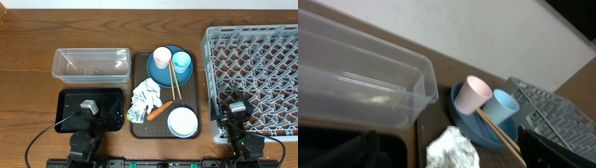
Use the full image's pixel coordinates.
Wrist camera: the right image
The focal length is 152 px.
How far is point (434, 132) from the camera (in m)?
0.31
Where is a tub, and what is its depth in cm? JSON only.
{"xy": [363, 84], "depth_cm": 19.2}
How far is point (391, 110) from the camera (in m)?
0.24
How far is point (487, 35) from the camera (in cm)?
63.2
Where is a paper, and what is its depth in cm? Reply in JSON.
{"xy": [451, 149], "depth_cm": 27.6}
